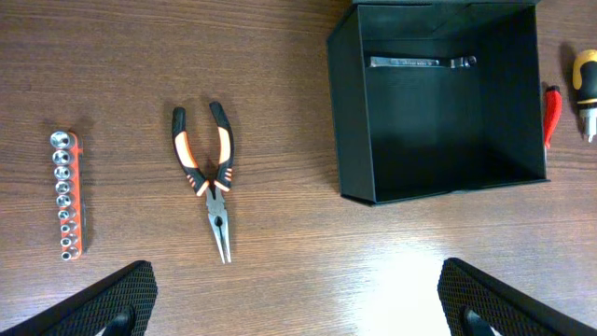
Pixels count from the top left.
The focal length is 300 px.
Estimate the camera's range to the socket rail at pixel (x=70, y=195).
279 millimeters or so.
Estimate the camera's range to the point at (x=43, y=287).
287 millimeters or so.
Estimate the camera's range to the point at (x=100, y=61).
296 millimeters or so.
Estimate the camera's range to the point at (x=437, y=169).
371 millimeters or so.
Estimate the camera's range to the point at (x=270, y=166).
331 millimeters or so.
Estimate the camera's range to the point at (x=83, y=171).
294 millimeters or so.
